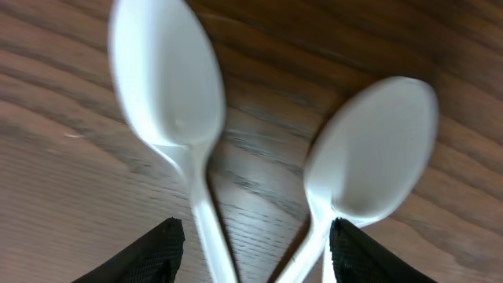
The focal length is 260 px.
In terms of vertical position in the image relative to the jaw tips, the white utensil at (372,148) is further up.
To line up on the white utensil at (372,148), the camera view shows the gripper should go up.
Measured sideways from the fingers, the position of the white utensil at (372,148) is 5 cm right.
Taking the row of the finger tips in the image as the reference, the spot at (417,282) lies below it.
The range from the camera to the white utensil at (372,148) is 9 cm.
